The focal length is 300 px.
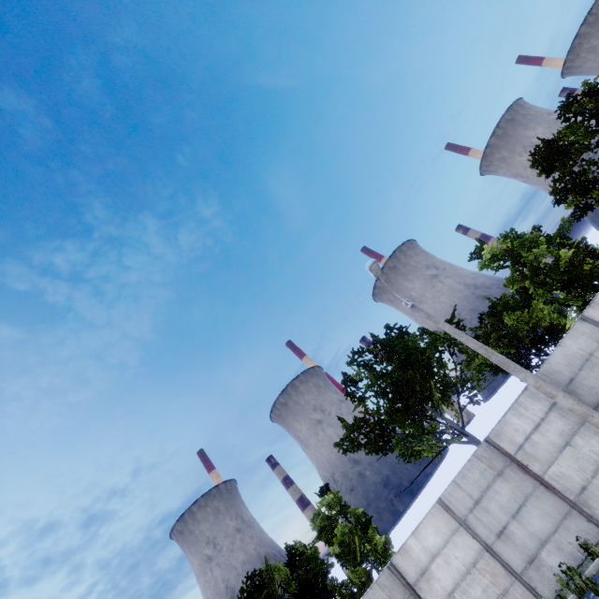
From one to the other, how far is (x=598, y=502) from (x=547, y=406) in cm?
291

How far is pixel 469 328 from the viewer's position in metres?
19.5

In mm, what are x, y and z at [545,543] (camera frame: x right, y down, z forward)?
(7896, 7835, 9625)

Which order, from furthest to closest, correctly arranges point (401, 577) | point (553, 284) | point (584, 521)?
1. point (553, 284)
2. point (401, 577)
3. point (584, 521)

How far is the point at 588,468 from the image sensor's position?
32.2 ft

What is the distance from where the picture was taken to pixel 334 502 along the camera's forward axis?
1672 centimetres

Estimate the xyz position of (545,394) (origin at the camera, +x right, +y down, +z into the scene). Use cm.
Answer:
(811, 314, 989)

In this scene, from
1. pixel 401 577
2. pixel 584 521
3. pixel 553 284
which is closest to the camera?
pixel 584 521

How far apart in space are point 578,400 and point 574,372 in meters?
0.93

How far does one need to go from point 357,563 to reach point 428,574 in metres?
7.24

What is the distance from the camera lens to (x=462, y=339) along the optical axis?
1138cm

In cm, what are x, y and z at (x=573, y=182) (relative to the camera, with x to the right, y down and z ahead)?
(1450, -622, 1587)

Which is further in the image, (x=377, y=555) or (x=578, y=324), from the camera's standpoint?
(x=377, y=555)

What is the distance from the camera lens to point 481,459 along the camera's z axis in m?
11.0

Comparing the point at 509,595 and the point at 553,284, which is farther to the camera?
the point at 553,284

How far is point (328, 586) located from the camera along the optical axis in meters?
15.1

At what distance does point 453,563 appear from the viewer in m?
10.3

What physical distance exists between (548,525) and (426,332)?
27.1 ft

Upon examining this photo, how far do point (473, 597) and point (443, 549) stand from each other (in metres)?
1.37

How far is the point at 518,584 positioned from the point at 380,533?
7246cm

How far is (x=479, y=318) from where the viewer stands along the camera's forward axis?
63.3 feet

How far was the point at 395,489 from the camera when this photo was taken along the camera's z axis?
69625mm

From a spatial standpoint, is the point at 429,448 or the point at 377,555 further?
the point at 377,555
